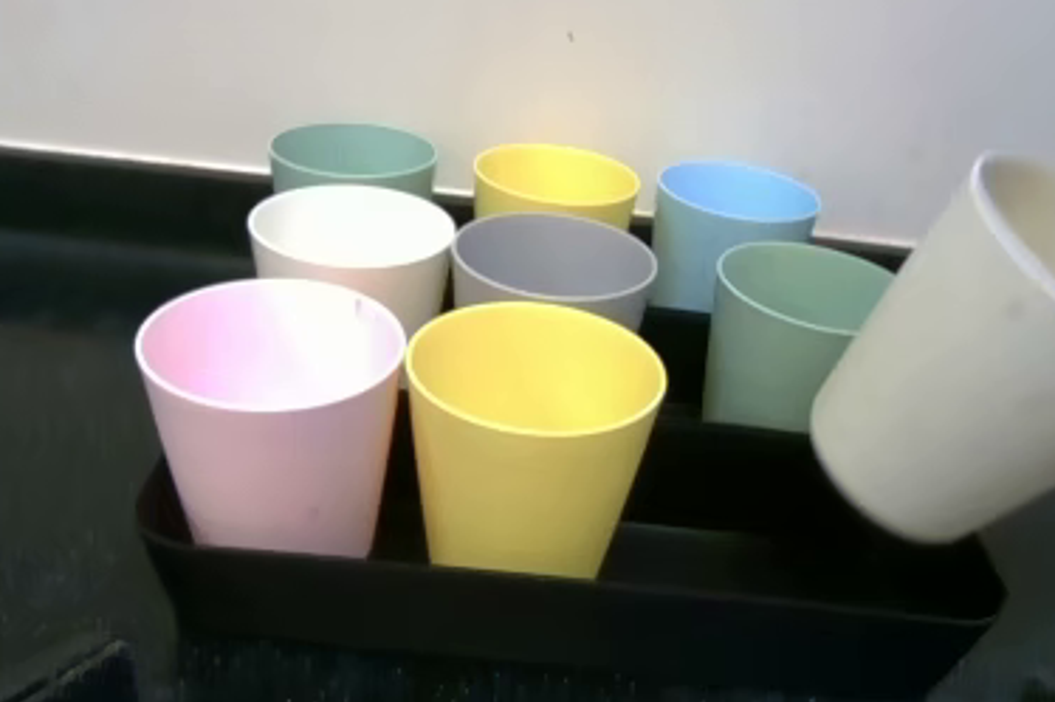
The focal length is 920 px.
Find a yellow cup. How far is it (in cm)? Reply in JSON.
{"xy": [534, 379], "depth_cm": 29.3}
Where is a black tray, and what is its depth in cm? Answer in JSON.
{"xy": [791, 556], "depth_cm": 34.3}
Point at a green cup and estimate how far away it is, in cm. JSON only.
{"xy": [799, 288], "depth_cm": 36.3}
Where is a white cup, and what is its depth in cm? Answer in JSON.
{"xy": [991, 387], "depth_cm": 21.2}
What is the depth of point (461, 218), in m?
0.473
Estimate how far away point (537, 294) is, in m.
0.339
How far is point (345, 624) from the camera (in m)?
0.276
